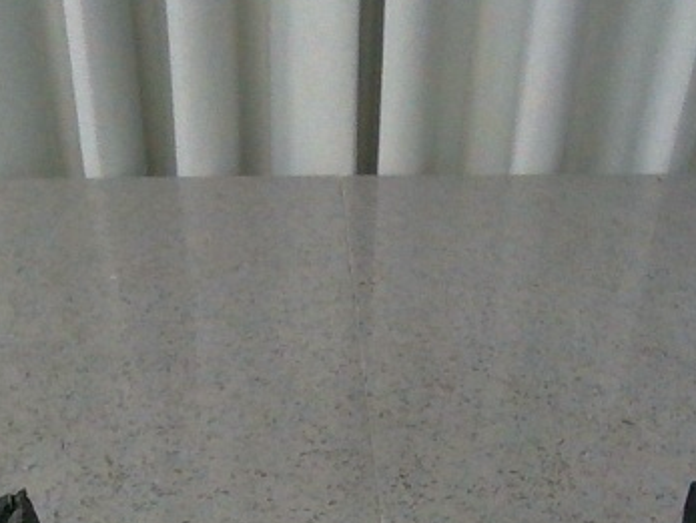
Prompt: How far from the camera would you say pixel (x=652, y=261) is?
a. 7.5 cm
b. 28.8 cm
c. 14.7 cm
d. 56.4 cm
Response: d. 56.4 cm

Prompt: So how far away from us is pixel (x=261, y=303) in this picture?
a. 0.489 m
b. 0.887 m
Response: a. 0.489 m

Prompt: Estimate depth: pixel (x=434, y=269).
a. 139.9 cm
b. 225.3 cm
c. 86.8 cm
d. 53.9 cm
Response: d. 53.9 cm

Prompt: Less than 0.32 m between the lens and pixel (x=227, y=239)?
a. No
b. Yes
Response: a. No

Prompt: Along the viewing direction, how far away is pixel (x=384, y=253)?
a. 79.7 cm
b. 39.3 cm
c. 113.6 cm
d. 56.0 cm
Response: d. 56.0 cm

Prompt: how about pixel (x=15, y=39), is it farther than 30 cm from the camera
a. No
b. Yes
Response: b. Yes

